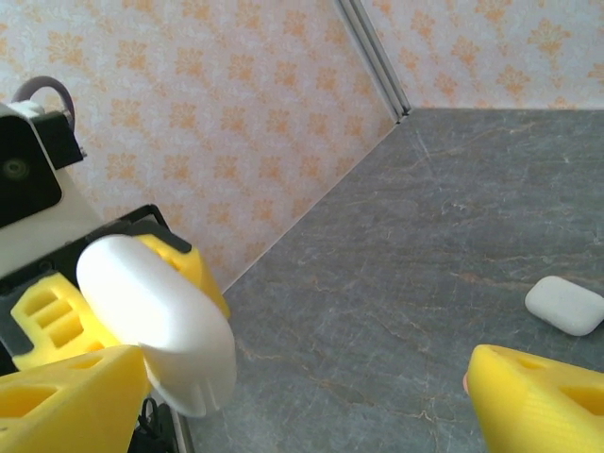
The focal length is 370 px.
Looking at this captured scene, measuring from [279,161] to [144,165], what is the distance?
267 mm

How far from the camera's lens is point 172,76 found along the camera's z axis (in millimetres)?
651

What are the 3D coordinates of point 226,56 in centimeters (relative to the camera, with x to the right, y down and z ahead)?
(-14.7, -31.1, 68.3)

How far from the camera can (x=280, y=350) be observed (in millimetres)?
518

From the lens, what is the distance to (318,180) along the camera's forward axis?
84.2 centimetres

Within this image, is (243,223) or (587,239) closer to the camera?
(587,239)

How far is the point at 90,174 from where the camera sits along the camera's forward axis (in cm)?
63.2

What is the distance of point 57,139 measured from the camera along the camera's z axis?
0.517 ft

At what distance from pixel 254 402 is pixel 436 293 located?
0.889ft

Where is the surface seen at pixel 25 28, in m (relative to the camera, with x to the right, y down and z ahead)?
(-0.417, -0.289, 0.545)

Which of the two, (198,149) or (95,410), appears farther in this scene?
(198,149)

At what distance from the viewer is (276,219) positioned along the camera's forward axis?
0.820m

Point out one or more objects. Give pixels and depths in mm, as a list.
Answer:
- small white rounded case [564, 304]: 329 mm

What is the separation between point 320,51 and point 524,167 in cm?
46.7

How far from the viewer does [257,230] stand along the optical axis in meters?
0.805

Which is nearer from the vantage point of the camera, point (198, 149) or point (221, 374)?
point (221, 374)

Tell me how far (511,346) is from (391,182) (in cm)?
36.6

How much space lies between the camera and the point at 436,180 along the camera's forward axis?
589mm
